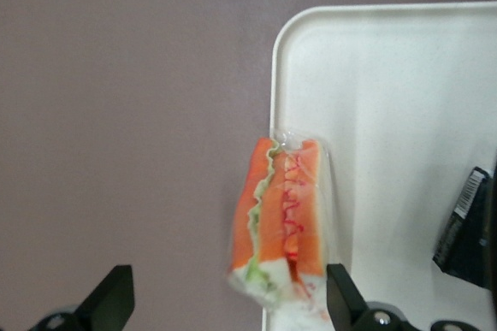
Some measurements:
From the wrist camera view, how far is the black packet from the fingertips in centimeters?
15.5 centimeters
